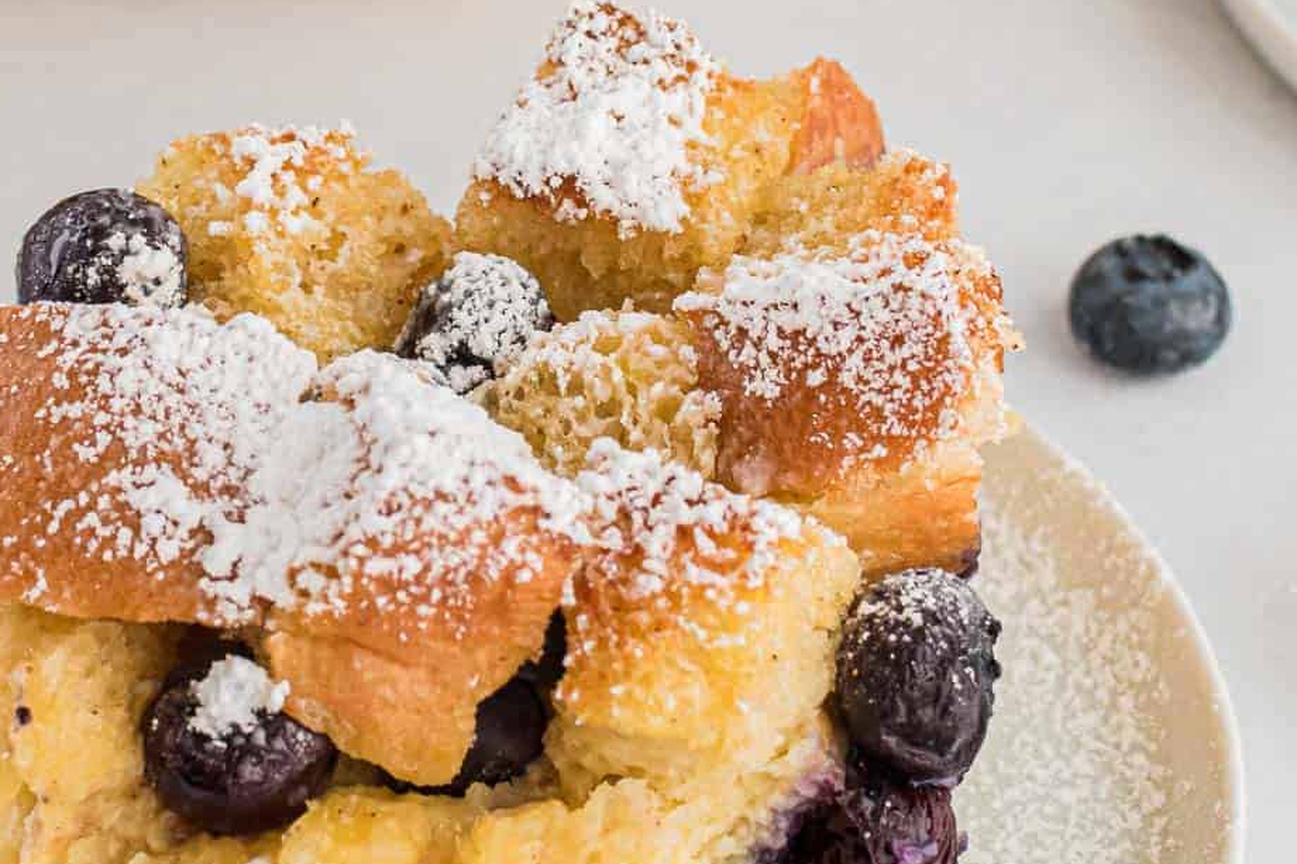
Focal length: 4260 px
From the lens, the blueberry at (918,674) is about 41.0 cm away.
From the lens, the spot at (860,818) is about 41.6 cm away.
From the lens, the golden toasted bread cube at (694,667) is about 40.1 cm away.
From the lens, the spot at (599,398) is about 42.5 cm away.
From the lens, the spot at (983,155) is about 57.7 cm away.
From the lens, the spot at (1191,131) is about 57.9 cm away.
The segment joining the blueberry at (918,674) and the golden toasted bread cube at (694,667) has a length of 2.4 cm.
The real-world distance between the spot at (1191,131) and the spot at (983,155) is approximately 2.9 cm.
